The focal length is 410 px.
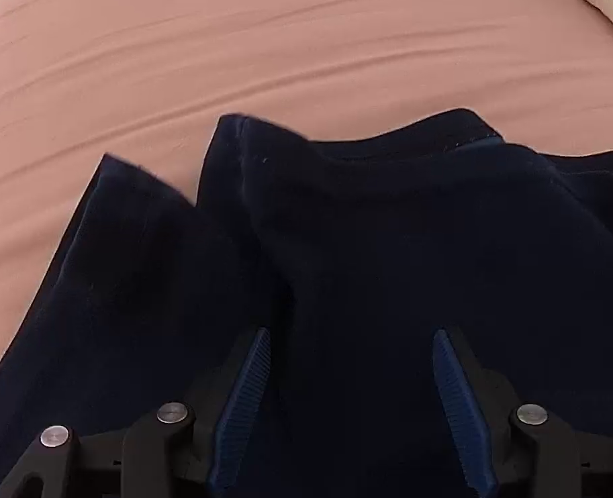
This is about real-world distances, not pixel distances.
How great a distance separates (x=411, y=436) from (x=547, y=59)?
11.37 inches

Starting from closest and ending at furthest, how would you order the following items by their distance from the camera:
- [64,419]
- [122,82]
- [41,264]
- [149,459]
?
[149,459] < [64,419] < [41,264] < [122,82]

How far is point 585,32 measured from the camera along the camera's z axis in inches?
11.05

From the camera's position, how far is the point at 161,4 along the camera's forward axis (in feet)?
0.96

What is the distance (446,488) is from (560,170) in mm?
188

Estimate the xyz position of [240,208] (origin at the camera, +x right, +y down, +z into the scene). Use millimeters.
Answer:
(-32, -19, 196)

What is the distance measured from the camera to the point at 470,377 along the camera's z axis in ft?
0.31

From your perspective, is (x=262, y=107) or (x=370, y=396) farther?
(x=262, y=107)

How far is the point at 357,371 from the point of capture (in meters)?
0.17

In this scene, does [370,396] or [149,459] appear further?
[370,396]

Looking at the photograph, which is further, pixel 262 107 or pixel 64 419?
pixel 262 107

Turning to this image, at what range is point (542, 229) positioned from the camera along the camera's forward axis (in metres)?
0.19

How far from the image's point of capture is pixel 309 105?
23.6 centimetres

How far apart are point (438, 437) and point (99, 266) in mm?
173

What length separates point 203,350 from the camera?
0.557ft

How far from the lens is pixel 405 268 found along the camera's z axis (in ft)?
0.61

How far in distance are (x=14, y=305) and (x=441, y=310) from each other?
22.3 cm

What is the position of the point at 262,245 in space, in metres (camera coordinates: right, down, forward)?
(-0.020, -0.001, 0.187)

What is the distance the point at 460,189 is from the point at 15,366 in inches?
9.79

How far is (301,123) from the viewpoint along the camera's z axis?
0.23 metres

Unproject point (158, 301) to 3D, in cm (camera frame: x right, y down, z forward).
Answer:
(-6.9, 2.5, 18.3)

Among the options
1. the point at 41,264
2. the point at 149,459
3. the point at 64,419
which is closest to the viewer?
the point at 149,459

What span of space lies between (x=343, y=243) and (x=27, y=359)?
0.17m
